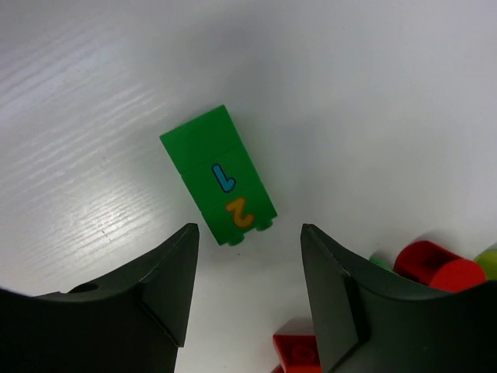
Seen from the reverse side of a transparent slide of this photo, which side of the red bricks is the green brick near (x=219, y=177) on: left or right? -> right
In a horizontally flipped copy of this photo, which side would the red bricks be on compared with the green brick near (x=219, y=177), left or right? -> left
If pixels are streamed from the bottom row upward, does the red bricks arrive after the green brick near (x=219, y=177)? -> no
